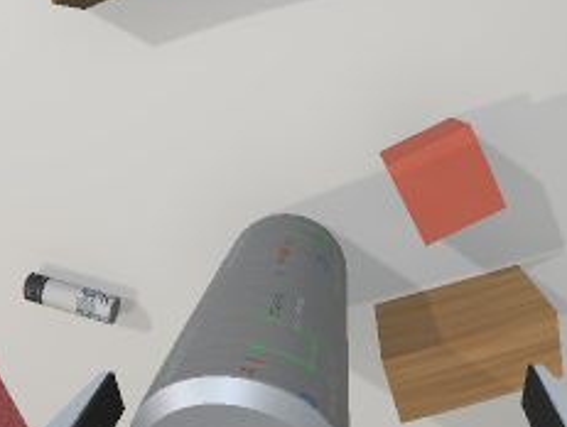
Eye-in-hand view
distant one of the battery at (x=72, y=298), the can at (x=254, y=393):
the battery
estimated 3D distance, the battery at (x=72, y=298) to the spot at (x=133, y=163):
72 mm
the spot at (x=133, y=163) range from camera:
227 mm
